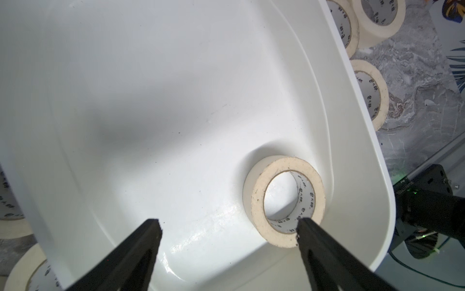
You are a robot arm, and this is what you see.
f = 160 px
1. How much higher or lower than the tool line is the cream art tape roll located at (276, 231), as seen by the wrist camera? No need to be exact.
Moving 5 inches down aligns it.
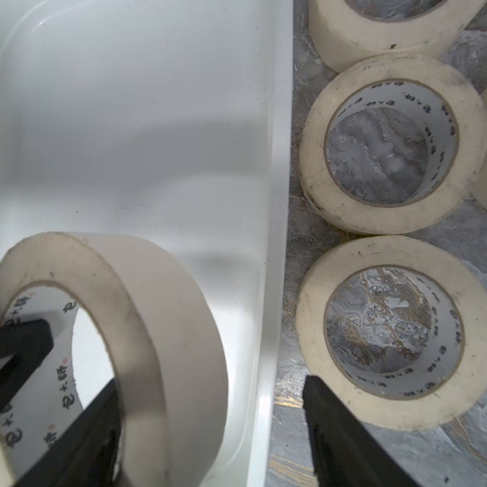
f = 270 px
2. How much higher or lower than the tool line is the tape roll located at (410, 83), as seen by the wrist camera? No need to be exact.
Moving 4 inches up aligns it.
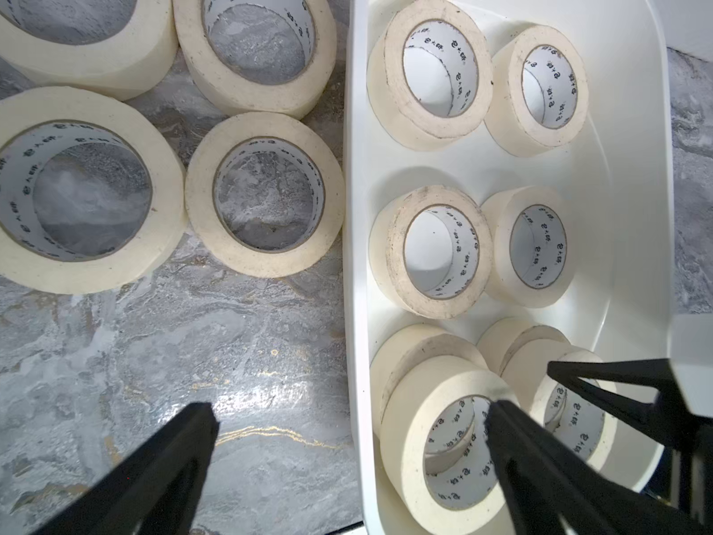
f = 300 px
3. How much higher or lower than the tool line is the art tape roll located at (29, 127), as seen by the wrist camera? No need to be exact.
Moving 3 inches up aligns it.
